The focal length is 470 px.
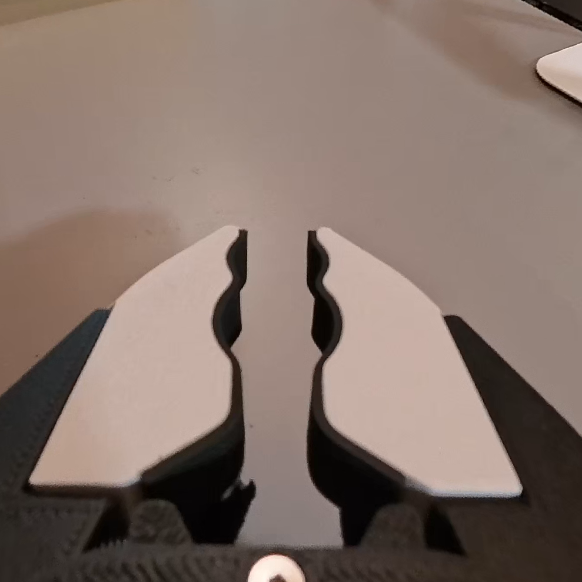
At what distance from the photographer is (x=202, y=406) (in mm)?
77

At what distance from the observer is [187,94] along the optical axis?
317mm

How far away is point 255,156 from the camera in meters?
0.28

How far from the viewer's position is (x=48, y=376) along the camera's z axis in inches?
3.14

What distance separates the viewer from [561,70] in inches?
14.09

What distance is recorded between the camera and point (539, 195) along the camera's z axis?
11.02 inches

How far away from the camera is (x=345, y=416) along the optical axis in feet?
0.25

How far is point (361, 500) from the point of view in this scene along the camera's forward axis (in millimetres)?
75

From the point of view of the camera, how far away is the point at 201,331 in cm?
9.1
